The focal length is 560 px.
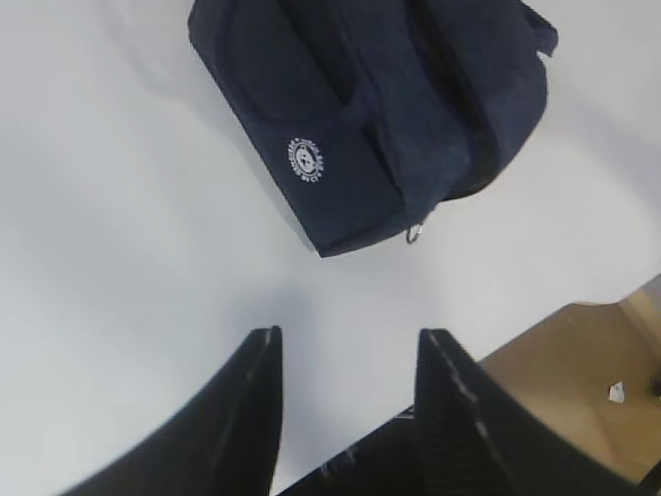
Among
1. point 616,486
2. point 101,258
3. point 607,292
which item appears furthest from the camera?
point 607,292

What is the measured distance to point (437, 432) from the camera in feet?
0.339

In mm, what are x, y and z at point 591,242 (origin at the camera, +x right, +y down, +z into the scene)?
(240, -5, 512)

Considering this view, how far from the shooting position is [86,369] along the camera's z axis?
1.232ft

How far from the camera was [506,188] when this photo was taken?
0.487 m

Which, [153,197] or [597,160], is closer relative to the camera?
[153,197]

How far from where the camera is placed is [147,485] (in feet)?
0.219

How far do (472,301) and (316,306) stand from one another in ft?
0.448

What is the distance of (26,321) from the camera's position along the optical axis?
14.41 inches

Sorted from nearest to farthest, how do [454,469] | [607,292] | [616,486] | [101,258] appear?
1. [616,486]
2. [454,469]
3. [101,258]
4. [607,292]

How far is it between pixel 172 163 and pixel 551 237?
0.331m

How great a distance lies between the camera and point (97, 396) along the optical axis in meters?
0.376

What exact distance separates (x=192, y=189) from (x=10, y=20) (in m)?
0.161

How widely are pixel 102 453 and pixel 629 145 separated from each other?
0.522 m

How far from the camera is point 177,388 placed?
1.284ft

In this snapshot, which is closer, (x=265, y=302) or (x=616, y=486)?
(x=616, y=486)

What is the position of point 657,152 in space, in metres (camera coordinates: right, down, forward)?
(0.323, -0.095, 0.546)

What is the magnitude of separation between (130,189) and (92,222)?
3.3cm

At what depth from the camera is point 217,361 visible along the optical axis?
401 mm

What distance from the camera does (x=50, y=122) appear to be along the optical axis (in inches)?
14.83

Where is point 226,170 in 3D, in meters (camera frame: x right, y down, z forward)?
(-0.077, -0.057, 0.411)

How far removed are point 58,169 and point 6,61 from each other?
7.8cm

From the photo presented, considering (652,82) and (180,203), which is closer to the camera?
(180,203)
